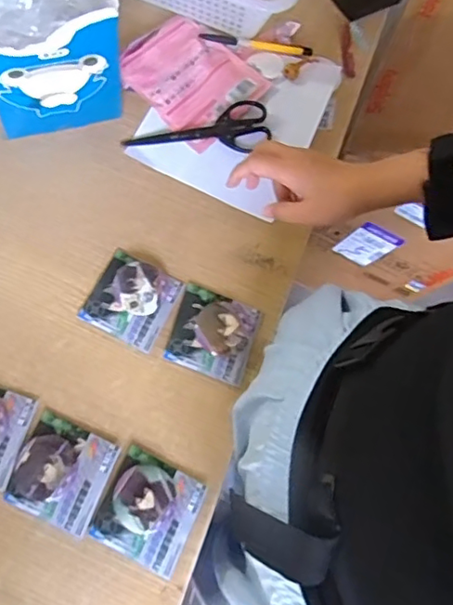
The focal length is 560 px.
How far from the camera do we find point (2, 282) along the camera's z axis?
57.4cm

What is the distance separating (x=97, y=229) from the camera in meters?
0.604

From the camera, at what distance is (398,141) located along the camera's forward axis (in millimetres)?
852

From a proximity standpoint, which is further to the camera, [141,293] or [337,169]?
[141,293]

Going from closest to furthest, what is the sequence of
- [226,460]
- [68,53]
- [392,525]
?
[392,525]
[68,53]
[226,460]

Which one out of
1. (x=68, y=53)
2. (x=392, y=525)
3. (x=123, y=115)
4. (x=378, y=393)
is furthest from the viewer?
(x=123, y=115)

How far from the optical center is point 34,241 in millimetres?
591

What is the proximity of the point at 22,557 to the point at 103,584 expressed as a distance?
0.249 feet

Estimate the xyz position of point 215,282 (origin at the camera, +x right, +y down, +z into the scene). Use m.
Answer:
(-0.013, -0.024, 0.613)

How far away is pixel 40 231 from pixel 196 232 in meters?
0.172

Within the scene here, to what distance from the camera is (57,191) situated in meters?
0.606

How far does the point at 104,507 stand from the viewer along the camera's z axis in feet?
1.758

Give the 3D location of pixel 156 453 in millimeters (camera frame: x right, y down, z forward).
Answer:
(-70, 141, 560)

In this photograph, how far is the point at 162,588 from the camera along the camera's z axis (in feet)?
1.763

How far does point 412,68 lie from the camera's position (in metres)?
0.905

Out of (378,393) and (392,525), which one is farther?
(378,393)

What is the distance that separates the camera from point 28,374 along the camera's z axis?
1.835 feet

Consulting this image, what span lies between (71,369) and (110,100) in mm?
295

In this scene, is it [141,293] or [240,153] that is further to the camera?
[240,153]

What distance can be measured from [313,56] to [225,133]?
0.528ft

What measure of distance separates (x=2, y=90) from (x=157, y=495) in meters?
0.417

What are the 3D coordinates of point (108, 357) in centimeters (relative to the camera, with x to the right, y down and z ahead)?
(-12.2, 5.3, 57.5)

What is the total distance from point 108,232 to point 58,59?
0.191 m
